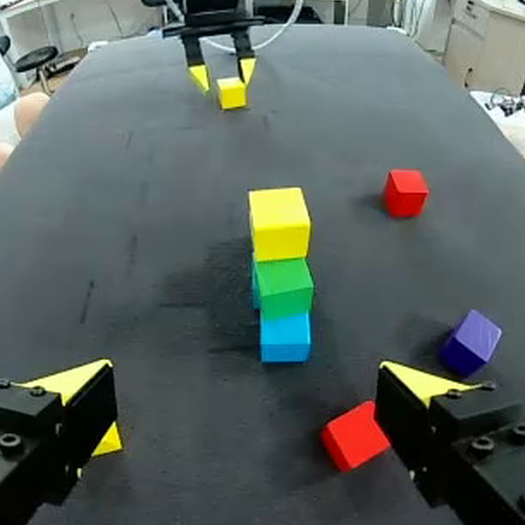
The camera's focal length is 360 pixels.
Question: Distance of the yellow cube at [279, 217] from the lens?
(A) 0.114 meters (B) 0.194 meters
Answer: B

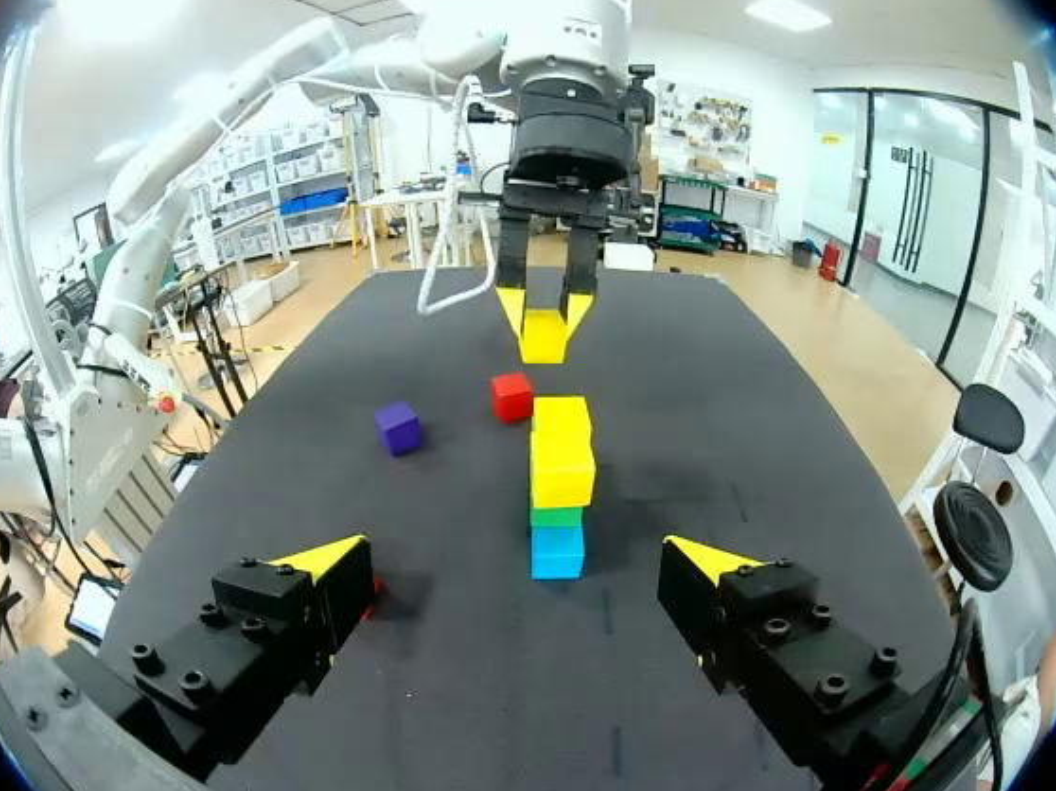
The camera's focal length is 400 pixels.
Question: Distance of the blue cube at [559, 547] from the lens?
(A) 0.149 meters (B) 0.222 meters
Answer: B

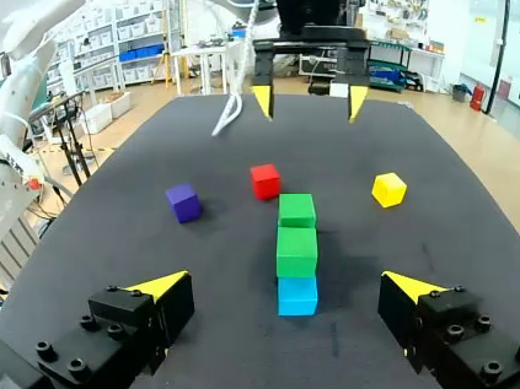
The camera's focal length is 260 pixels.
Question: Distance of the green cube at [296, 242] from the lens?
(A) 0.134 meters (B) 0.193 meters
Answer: B

